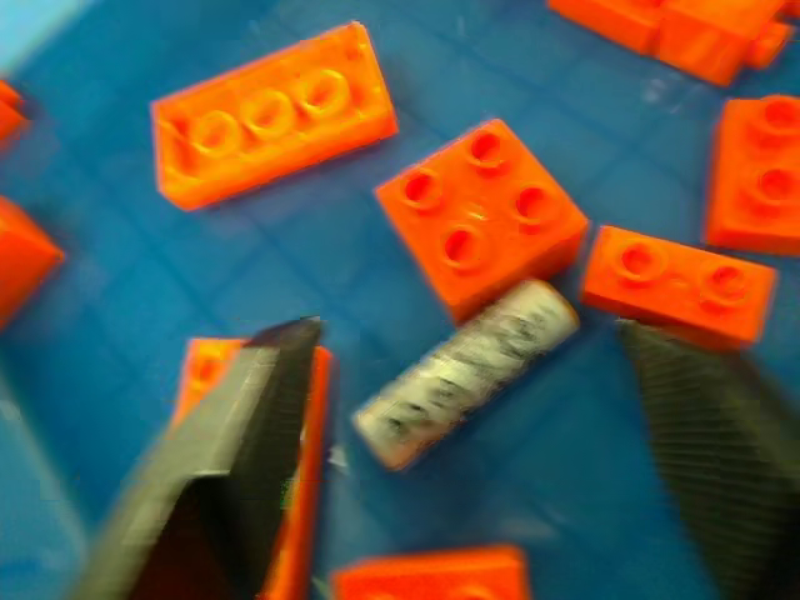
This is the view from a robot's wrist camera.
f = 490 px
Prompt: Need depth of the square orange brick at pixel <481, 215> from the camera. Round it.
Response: 10 centimetres.

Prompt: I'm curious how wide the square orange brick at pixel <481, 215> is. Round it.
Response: 3 centimetres.

